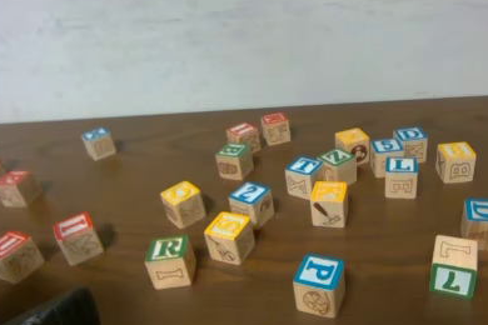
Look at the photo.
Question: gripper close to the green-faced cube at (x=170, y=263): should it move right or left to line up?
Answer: Left.

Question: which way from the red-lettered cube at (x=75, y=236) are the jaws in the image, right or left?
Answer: Right.

